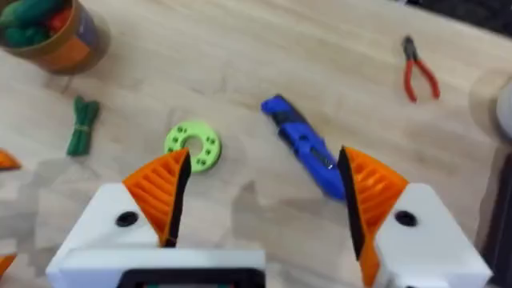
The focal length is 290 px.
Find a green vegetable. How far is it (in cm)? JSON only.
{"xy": [82, 124], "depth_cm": 48.0}
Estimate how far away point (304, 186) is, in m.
0.486
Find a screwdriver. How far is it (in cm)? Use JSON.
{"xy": [304, 148], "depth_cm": 45.8}
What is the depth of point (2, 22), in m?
0.447
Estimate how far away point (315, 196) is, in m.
0.483
